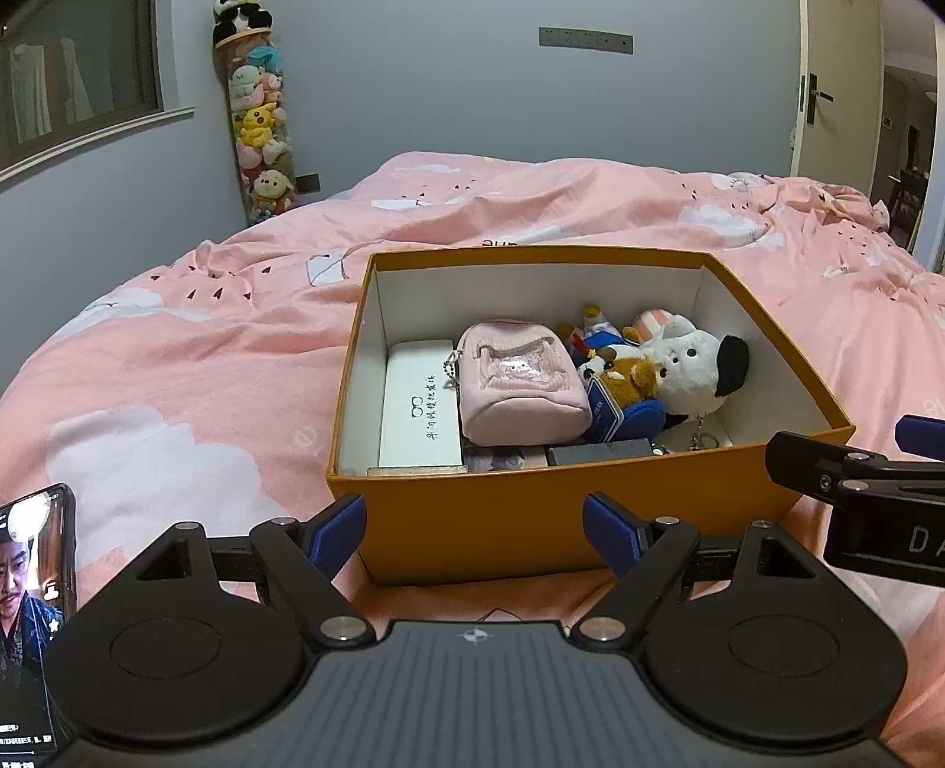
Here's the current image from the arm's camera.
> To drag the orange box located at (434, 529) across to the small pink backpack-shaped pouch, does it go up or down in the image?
up
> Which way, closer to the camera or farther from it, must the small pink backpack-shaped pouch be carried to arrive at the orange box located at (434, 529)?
closer
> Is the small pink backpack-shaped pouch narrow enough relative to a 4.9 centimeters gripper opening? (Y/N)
N
